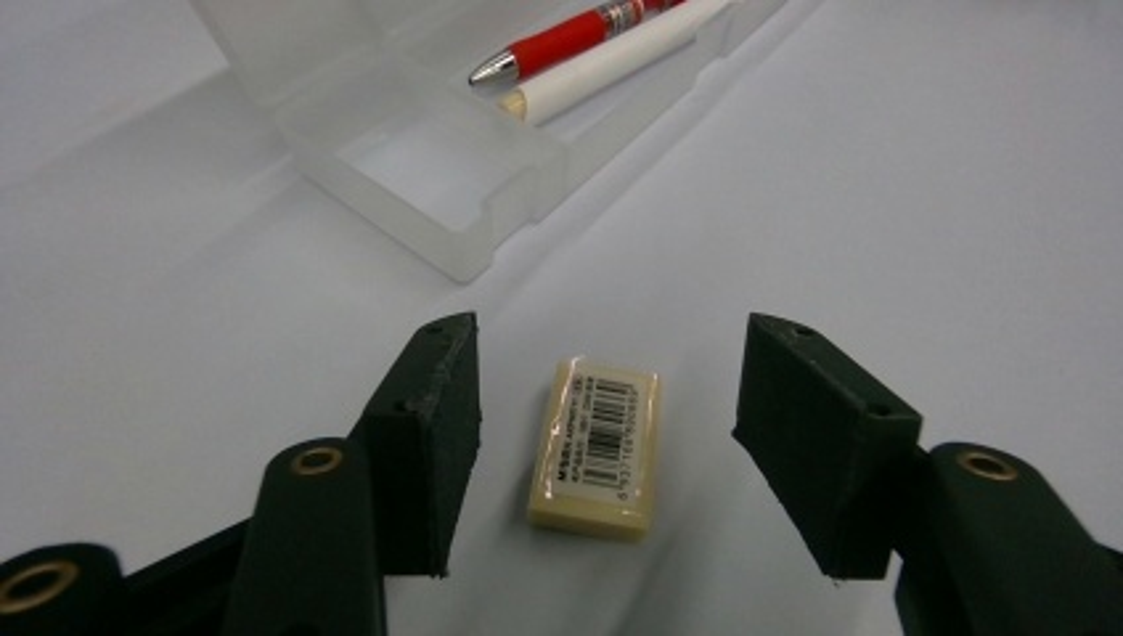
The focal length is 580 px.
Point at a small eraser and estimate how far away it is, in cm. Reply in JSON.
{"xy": [594, 467], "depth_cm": 10.9}
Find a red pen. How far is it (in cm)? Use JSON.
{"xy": [554, 49], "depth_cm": 19.4}
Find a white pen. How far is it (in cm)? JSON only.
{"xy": [552, 91], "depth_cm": 17.7}
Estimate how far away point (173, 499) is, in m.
0.118
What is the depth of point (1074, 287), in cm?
15.3
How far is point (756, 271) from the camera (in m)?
0.154
